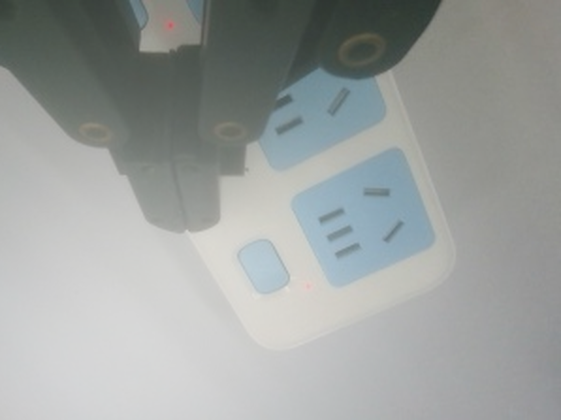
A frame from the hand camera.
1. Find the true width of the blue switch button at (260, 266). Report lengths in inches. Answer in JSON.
{"result_in": 0.5}
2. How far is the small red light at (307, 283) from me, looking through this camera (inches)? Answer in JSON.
{"result_in": 5.1}
